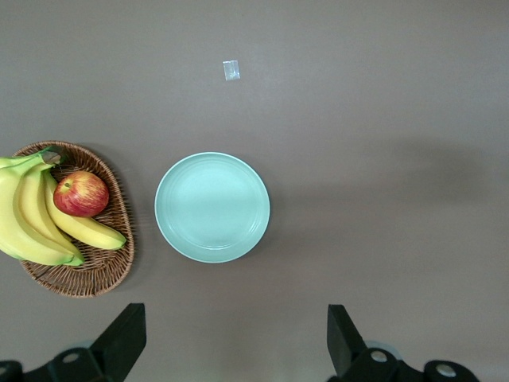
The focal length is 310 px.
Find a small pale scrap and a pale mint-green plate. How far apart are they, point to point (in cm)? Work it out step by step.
Small pale scrap: pixel (232, 73), depth: about 51.2 cm
Pale mint-green plate: pixel (212, 204), depth: about 55.3 cm
Offset in the image plane: about 22.3 cm
Depth offset = 55.3 - 51.2 = 4.1 cm
Straight-line distance = sqrt(offset in the image plane^2 + depth offset^2) = sqrt(22.3^2 + 4.1^2) = 22.7 cm
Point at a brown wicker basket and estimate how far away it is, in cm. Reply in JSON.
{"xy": [105, 268], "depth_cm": 56.4}
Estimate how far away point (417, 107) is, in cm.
52.7
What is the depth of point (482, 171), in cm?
55.1
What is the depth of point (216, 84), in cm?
51.6
